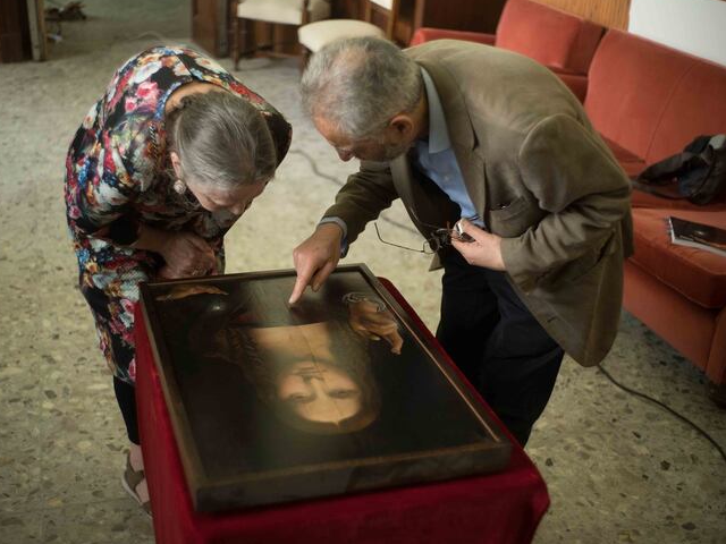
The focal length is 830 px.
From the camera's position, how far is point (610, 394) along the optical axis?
8.89ft

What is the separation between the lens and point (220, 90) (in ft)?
4.88

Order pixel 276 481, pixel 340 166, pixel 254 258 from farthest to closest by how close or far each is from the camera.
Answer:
pixel 340 166 → pixel 254 258 → pixel 276 481

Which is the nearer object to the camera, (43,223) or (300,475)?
(300,475)

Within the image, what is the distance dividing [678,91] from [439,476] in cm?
265

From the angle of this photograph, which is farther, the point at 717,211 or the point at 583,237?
the point at 717,211

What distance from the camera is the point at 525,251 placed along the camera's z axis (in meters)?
1.53

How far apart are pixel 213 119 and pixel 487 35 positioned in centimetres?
355

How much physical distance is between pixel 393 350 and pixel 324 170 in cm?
298

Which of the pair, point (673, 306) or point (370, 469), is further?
point (673, 306)

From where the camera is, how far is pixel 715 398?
269 centimetres

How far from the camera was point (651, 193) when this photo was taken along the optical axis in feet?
10.4

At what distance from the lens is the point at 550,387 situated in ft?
6.08

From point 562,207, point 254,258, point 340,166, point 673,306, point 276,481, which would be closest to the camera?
point 276,481

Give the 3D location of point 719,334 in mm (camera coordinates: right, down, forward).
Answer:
(1079, 191, 2550)

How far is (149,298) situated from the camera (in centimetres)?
151

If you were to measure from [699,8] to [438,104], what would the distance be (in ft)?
8.26

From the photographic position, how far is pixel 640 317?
289 cm

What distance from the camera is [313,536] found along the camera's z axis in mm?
1103

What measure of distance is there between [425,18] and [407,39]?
0.65m

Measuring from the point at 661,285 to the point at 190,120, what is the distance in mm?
1927

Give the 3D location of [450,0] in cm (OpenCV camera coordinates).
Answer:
(53, -163, 500)

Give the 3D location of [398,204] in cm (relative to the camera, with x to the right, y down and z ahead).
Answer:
(18, -33, 409)
